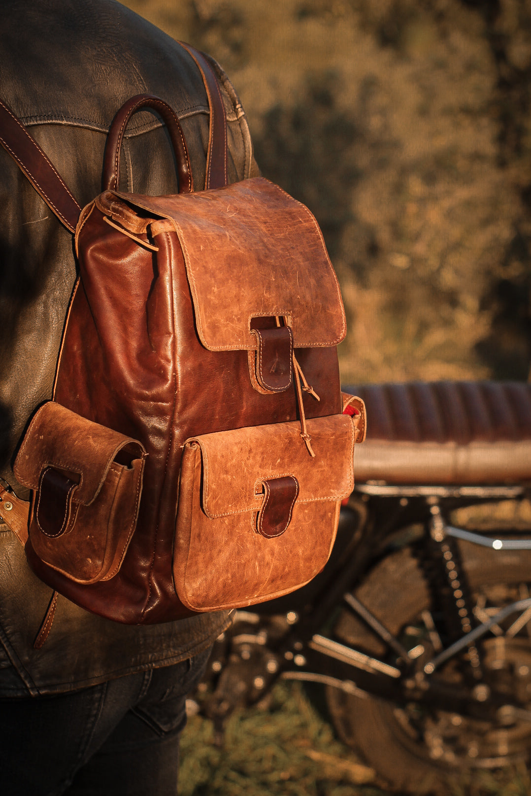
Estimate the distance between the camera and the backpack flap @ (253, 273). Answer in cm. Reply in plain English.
The distance between the lens and the backpack flap @ (253, 273) is 86.4 centimeters.
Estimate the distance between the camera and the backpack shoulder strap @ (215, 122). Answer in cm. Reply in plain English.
The distance between the lens and the backpack shoulder strap @ (215, 122) is 95.4 centimeters.
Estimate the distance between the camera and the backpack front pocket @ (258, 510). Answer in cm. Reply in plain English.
The distance between the lens and the backpack front pocket @ (258, 510) is 89.8 centimeters.
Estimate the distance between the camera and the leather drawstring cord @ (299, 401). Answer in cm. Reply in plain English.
The distance between the lens and the leather drawstring cord @ (299, 401) is 90.1 centimeters.
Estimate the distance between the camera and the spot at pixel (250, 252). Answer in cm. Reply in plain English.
The distance between the lens and the spot at pixel (250, 252) is 86.6 centimeters.
